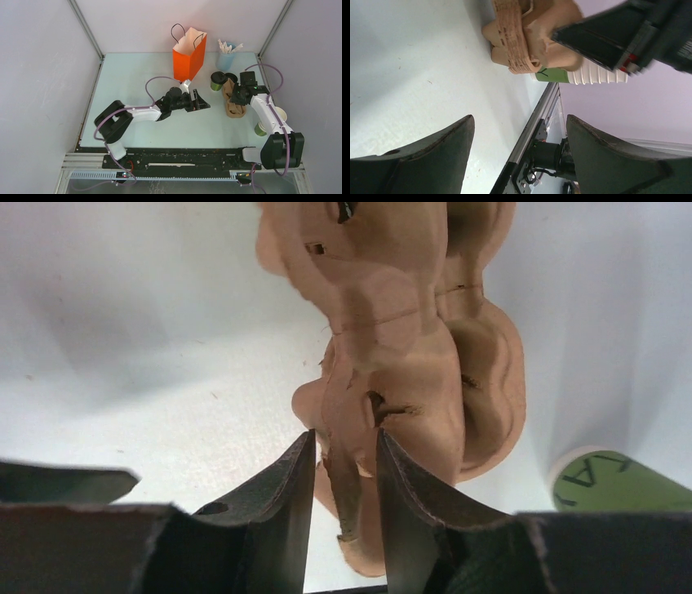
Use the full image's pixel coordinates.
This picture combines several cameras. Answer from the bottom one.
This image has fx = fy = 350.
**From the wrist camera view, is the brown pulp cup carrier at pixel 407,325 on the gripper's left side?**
Nope.

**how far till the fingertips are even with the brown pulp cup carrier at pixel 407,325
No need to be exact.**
3 cm.

